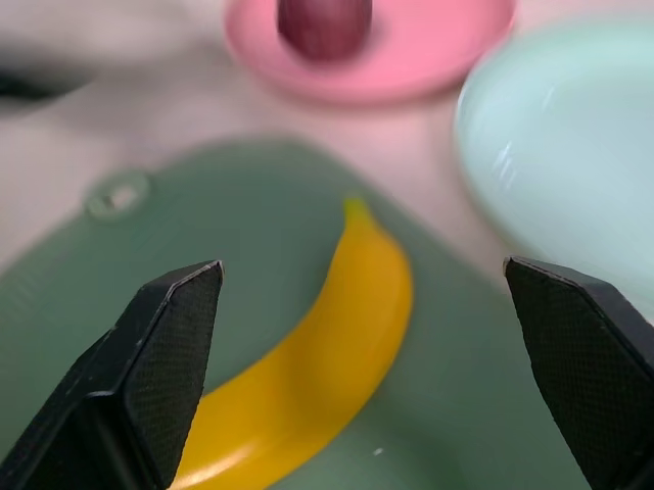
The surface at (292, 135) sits 24.5 centimetres from the camera.
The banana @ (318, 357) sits 14.9 centimetres from the camera.
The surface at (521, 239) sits 18.8 centimetres from the camera.
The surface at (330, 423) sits 14.6 centimetres from the camera.
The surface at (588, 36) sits 23.9 centimetres from the camera.
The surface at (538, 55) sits 24.3 centimetres from the camera.
